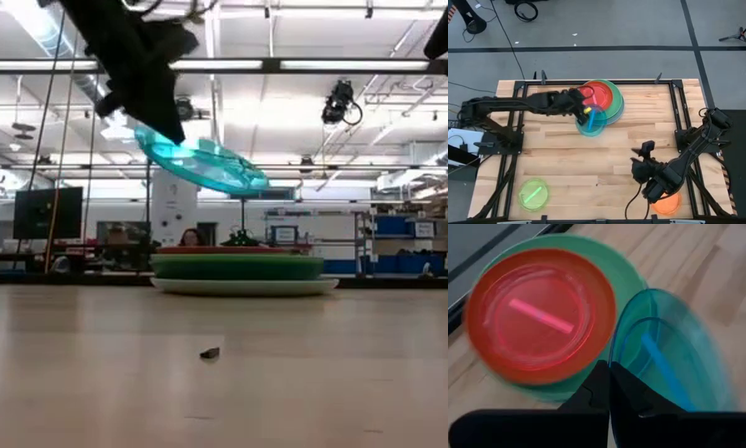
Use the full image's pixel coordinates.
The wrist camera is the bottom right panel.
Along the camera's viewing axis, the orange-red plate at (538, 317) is two hundred fifty-five millimetres out.
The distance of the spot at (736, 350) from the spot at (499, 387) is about three hundred forty-seven millimetres.
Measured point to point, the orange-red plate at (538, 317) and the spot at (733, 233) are four hundred twenty millimetres apart.
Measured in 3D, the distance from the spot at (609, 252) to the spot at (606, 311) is one hundred eleven millimetres.
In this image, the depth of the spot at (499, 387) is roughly two hundred sixty-five millimetres.
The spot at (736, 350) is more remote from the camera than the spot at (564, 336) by sixty-one millimetres.
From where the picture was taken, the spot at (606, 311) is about two hundred fifty-two millimetres away.
